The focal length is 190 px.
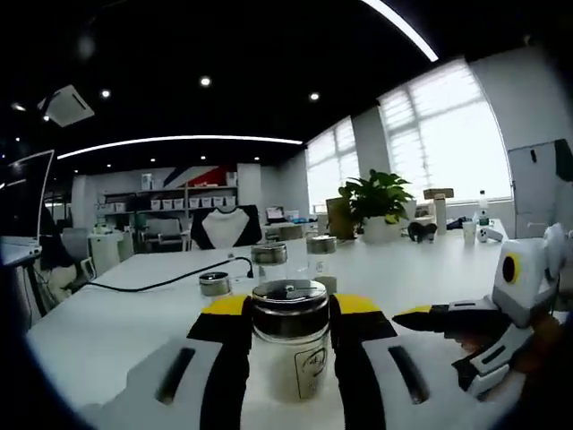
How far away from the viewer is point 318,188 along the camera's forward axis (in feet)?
13.629

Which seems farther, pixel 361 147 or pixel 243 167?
pixel 243 167

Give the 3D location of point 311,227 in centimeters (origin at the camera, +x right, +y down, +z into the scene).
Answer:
(32.3, 24.8, 326.5)

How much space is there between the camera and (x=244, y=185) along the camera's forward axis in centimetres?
513.3

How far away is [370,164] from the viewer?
8.932 feet

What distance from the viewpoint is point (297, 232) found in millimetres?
3245

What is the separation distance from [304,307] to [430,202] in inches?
75.98

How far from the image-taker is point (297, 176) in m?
4.897

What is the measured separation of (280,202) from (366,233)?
479.6 centimetres

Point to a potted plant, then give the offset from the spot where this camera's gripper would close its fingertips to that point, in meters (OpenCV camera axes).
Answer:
(376,204), offset (0.409, -0.090, 0.725)

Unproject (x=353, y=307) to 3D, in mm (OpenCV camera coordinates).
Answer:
(30, 47, 81)

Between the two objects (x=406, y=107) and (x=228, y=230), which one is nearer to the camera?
(x=228, y=230)

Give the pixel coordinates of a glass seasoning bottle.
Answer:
(293, 370)

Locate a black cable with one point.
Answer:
[151,287]

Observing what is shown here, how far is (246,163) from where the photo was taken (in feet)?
17.466

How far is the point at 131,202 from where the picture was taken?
2636 millimetres

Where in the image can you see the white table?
[116,331]

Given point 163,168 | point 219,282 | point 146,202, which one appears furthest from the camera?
point 163,168

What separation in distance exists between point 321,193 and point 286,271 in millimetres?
3880

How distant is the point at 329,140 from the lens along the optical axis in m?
3.677

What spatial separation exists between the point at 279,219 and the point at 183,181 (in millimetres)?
3210
